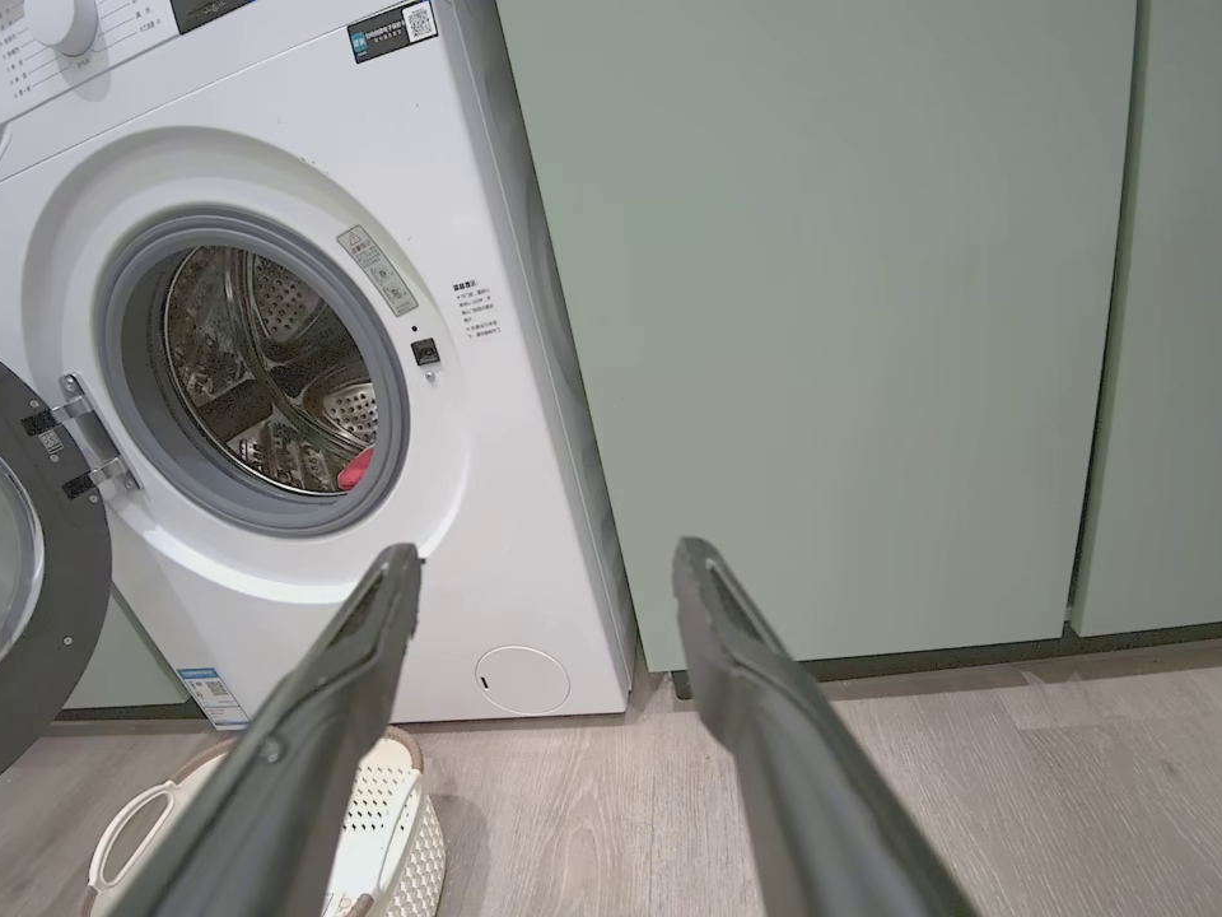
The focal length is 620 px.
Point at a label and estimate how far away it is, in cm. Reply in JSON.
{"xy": [358, 243], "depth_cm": 54.6}
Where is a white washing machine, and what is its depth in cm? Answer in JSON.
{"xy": [211, 186], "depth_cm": 54.3}
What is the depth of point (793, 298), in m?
0.508
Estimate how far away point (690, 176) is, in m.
0.477
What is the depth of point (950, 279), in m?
0.486
